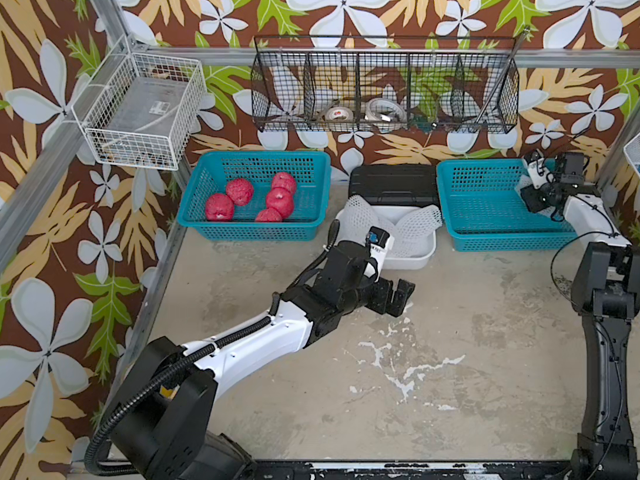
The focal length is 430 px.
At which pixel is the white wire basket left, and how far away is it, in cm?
(138, 111), 86.6 cm
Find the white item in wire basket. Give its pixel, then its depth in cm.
(375, 107), 100.8 cm
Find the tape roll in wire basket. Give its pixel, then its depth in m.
(334, 113), 0.978 m
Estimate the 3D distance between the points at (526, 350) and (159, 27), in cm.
104.6
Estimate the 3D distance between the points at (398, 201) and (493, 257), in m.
0.278
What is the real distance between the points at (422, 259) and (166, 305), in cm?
60.6
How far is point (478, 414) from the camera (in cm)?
84.3
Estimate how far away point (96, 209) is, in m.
0.855
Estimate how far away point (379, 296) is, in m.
0.763
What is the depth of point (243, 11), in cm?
88.7
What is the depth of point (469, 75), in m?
0.969
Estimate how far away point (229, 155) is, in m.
1.174
